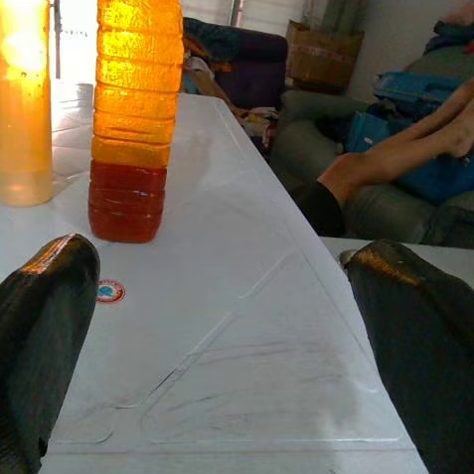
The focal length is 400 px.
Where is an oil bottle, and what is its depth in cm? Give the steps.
Pixel: (133, 120)
Edge pixels: (94, 118), (175, 122)
Span in the image = sqrt((175 - 94)^2 + (122 - 118)^2) = 81 px
Real span: about 5.2 cm
Distance from the camera = focal length * real span / span in the image = 400 * 5.2 / 81 = 25.7 cm
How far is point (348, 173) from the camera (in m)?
1.12
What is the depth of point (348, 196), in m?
1.14
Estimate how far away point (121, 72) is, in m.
0.24
